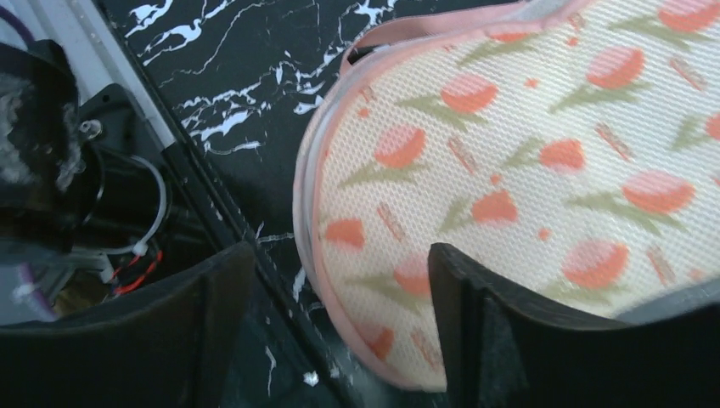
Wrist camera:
Question: In this picture, how far from the camera is the laundry bag near column 526, row 171?
(1) 0.39 m
(2) 0.19 m
(3) 0.09 m
Answer: (2)

Question: What's the depth of pixel column 99, row 217 in this frame?
(1) 0.11 m
(2) 0.06 m
(3) 0.35 m
(4) 0.19 m
Answer: (4)

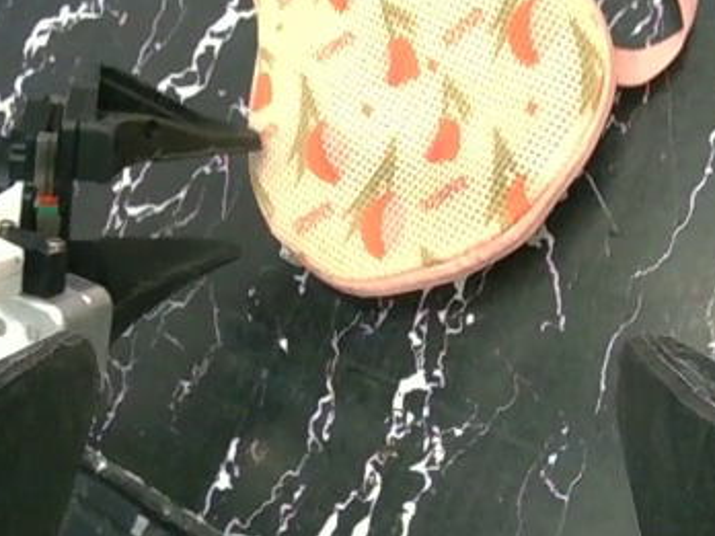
Question: In this picture, how far from the camera is the bag near column 418, row 77?
(1) 0.59 m
(2) 0.40 m
Answer: (2)

Question: What's the depth of pixel column 298, row 475 in this frame?
(1) 0.79 m
(2) 0.24 m
(3) 1.44 m
(4) 0.43 m
Answer: (4)

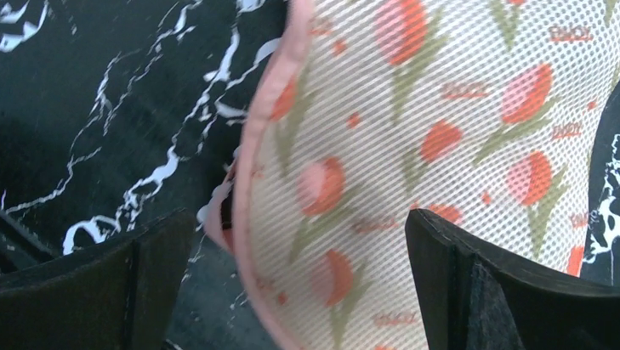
Question: In this picture, how far from the camera is the bag near column 434, row 110?
(1) 0.16 m
(2) 1.58 m
(3) 0.74 m
(4) 0.35 m
Answer: (1)

Question: What's the depth of pixel column 210, row 20 in this frame?
(1) 0.20 m
(2) 0.09 m
(3) 0.14 m
Answer: (1)

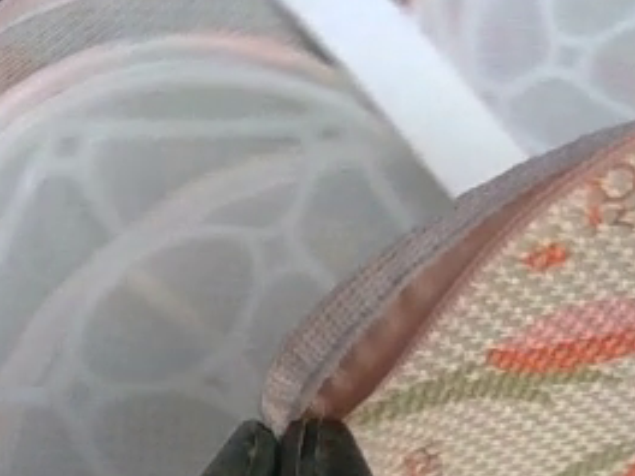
Question: In this picture, how far from the camera is the white strip near column 390, row 73?
(1) 0.18 m
(2) 0.25 m
Answer: (2)

Question: What's the depth of pixel column 525, row 453 in this frame?
(1) 0.32 m
(2) 0.16 m
Answer: (2)

